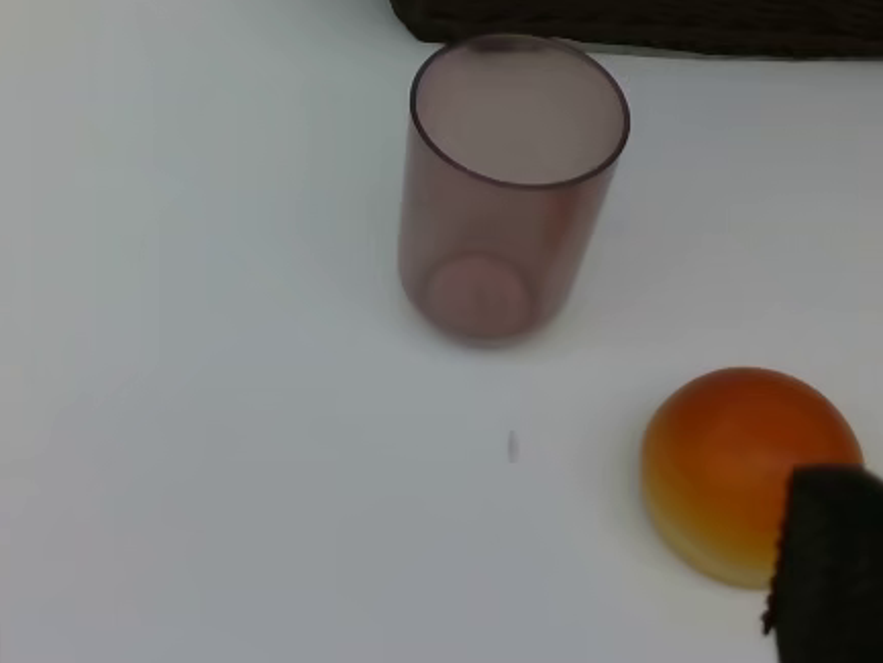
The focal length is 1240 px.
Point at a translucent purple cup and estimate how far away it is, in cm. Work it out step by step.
Pixel: (521, 121)
Endpoints: (503, 342), (525, 36)
Size in the image = √((525 − 503)² + (342 − 36)²) = 307 px
Physical size ≈ 10.9 cm
Depth = focal length × physical size / size in the image = 1240 × 10.9 / 307 = 44.0 cm
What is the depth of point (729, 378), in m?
0.409
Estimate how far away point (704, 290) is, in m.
0.480
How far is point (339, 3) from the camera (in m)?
0.580
